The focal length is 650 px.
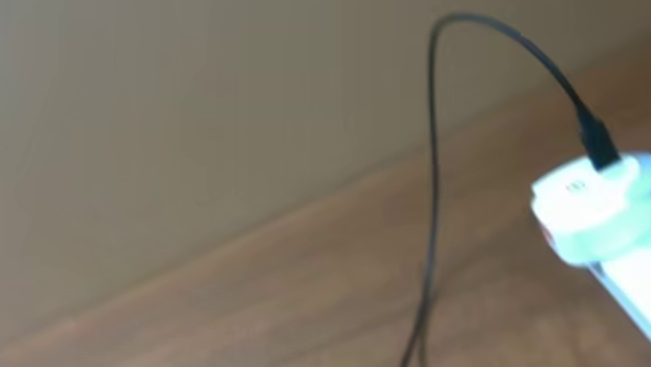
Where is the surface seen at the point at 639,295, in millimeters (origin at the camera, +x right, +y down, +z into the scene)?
(151, 54, 313)

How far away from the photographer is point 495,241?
0.446m

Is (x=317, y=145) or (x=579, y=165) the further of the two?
(x=317, y=145)

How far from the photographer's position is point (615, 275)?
1.087ft

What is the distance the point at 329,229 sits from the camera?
58.0 cm

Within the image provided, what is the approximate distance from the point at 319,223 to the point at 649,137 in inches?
11.21

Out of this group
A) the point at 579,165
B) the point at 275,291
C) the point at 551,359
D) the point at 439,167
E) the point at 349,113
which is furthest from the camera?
the point at 349,113

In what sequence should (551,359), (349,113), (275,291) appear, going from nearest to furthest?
(551,359), (275,291), (349,113)

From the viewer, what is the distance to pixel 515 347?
35.6 cm

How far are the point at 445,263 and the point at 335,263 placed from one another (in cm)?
10.7

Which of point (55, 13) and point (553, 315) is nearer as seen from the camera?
point (553, 315)

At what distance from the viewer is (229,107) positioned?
61.5cm

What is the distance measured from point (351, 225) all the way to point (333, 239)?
0.020 meters

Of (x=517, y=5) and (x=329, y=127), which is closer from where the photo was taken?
(x=517, y=5)

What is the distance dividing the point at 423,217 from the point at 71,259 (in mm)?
386

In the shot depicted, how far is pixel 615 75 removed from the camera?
0.558 metres

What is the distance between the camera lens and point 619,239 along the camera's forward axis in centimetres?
33.2

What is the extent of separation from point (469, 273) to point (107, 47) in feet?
1.249

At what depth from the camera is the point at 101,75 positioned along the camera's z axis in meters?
0.599

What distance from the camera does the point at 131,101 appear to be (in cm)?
61.0

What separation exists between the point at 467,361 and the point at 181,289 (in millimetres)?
345

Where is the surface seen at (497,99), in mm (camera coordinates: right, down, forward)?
(164, -80, 616)

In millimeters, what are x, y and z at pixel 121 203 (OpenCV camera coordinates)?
(-206, 20, 655)
